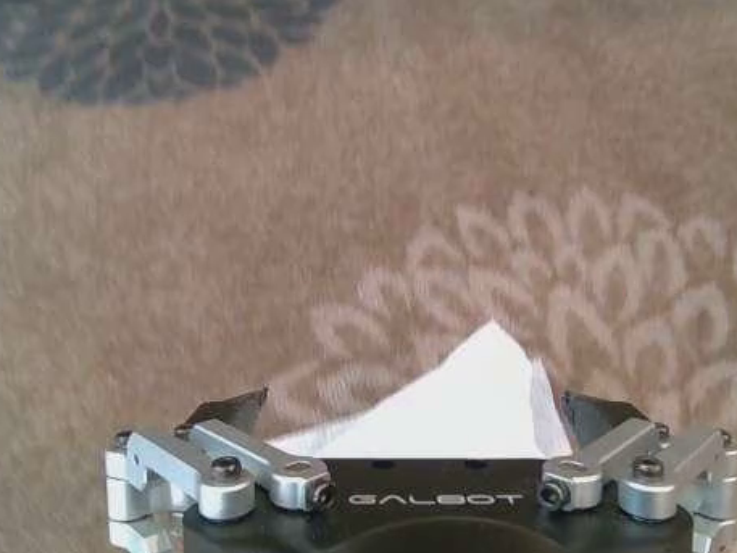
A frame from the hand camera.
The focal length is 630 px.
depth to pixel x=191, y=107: 21.1 inches
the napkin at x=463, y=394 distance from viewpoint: 14.3 inches
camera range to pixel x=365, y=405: 15.6 inches
